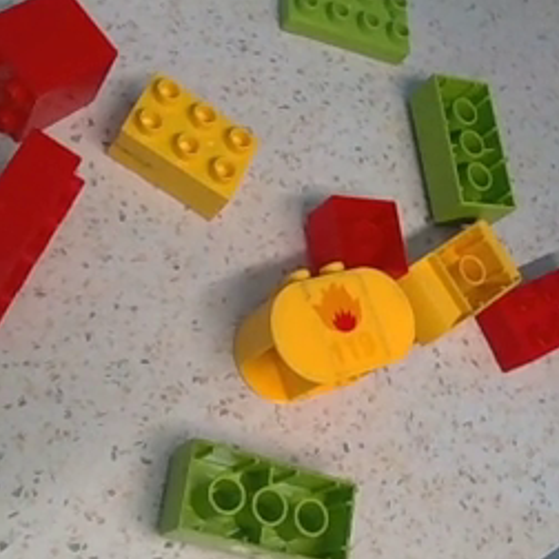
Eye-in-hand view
How wide does the hand have to open to take the light green brick?

3.5 centimeters

What is the length of the light green brick at its widest or tallest, whichever is longer?

6.7 centimeters

What's the depth to the light green brick?

30.2 centimeters

